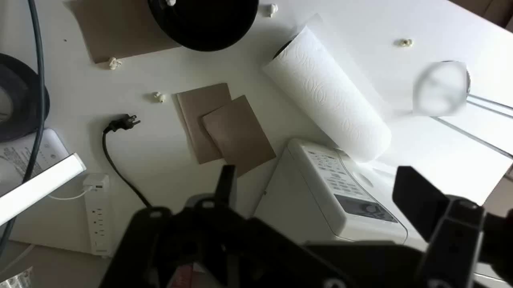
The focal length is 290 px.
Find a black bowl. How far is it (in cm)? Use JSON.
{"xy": [205, 24], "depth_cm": 53.7}
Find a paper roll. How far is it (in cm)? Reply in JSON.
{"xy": [305, 71], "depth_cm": 51.5}
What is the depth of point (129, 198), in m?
0.67
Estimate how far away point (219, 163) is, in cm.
65.8
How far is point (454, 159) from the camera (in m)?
0.73
